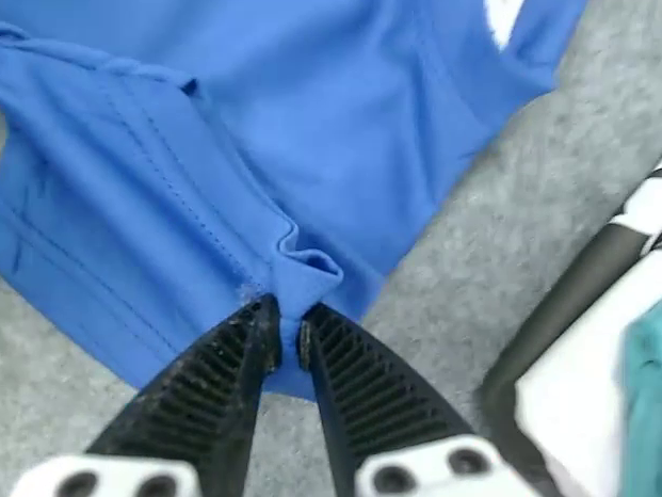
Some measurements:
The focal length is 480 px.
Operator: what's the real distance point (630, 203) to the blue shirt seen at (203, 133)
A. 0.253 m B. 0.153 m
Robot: B
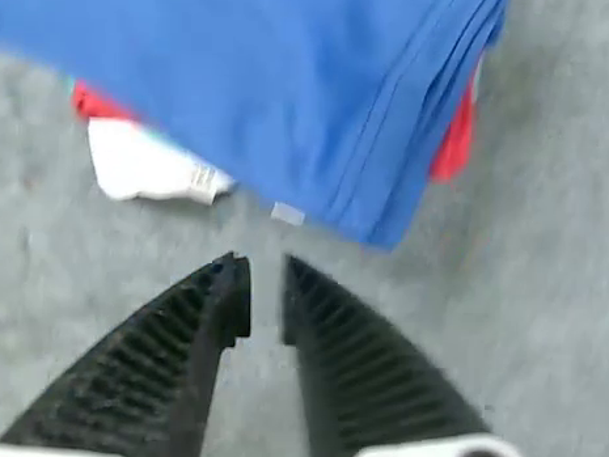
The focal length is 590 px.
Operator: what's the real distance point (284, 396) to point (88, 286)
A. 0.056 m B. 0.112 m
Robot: B
